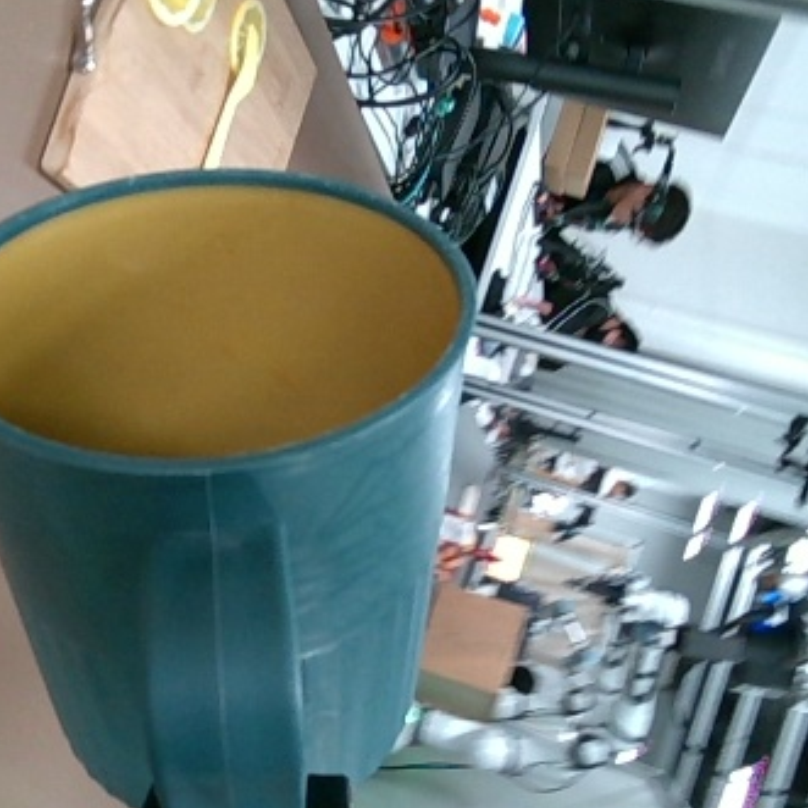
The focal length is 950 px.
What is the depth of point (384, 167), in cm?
126.1
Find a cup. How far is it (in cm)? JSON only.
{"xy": [196, 369], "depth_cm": 17.3}
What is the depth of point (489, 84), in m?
1.477
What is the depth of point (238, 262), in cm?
16.6
